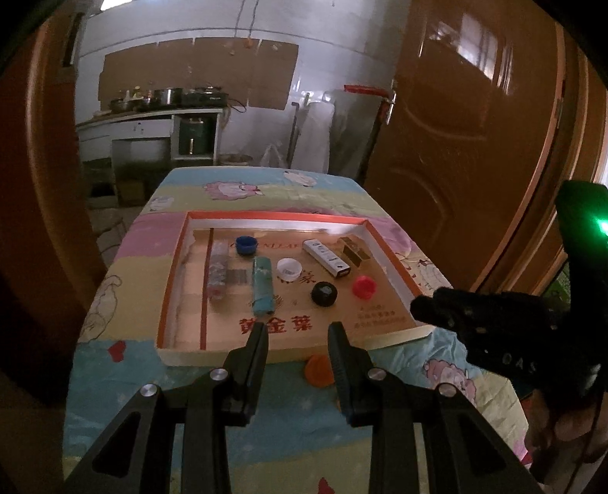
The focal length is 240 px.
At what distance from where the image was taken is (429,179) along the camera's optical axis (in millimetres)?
743

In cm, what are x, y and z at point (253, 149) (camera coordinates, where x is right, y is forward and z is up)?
(-43.7, 195.6, 87.0)

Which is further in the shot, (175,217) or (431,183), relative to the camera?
(431,183)

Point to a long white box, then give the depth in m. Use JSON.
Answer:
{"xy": [326, 263], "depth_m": 0.314}

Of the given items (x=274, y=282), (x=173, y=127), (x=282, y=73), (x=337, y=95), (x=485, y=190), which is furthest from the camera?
(x=337, y=95)

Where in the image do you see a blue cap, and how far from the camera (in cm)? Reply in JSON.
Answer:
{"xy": [246, 245], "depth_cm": 31.8}

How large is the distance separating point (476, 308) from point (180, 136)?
1838 mm

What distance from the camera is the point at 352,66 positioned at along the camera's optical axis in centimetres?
170.7

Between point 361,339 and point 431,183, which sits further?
point 431,183

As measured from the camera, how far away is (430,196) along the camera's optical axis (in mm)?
738

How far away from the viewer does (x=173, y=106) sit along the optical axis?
48.91 inches

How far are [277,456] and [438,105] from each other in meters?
1.00

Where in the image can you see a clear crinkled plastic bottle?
(218, 274)

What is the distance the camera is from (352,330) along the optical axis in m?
0.25

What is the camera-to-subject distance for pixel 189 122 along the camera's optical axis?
1376 millimetres

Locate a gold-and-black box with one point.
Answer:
[355,251]

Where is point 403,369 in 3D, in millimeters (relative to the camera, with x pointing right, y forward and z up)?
(108, 214, -129)

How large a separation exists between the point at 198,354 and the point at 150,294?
115mm

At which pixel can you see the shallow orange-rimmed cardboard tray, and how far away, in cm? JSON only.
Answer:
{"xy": [175, 270], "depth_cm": 24.3}

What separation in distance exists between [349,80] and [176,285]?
2.31 metres

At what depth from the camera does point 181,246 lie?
278mm

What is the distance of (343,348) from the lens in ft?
0.31

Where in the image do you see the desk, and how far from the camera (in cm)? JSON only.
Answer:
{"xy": [264, 194], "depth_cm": 48.7}
